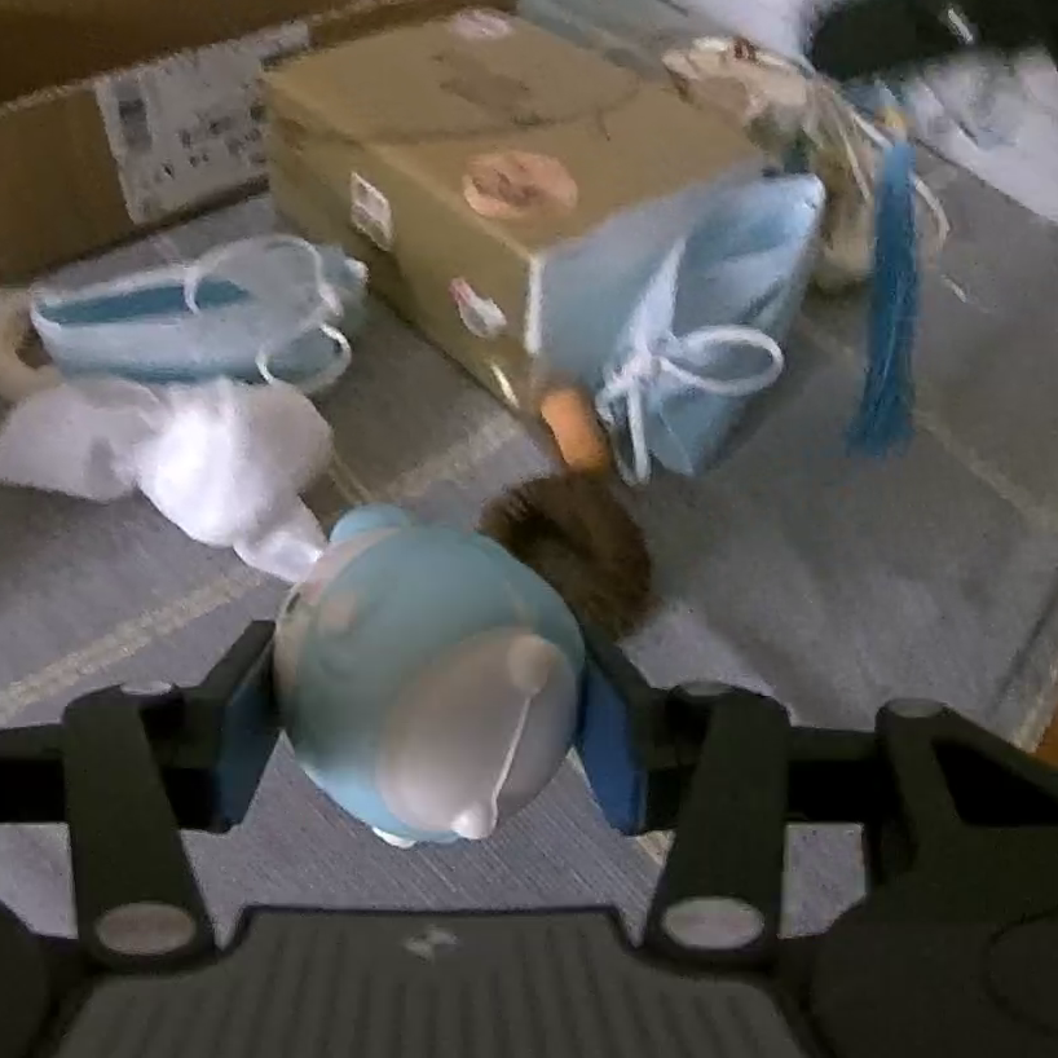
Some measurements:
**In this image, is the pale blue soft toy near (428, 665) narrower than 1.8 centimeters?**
no

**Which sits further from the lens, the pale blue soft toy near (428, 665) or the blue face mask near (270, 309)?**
blue face mask

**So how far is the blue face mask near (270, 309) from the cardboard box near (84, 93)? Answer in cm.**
10.2

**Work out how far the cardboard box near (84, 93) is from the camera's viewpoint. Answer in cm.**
27.4

